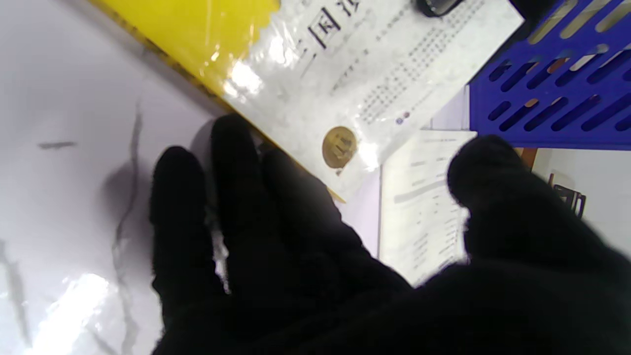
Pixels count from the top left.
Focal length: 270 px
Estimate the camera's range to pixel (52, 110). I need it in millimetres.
About 82 mm.
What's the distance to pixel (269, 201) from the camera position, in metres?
About 0.096 m.
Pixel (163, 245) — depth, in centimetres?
About 8.8 cm.
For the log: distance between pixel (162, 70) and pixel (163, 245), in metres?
About 0.066 m.
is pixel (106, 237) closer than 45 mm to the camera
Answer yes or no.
No.
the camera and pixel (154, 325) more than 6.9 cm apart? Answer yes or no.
Yes.
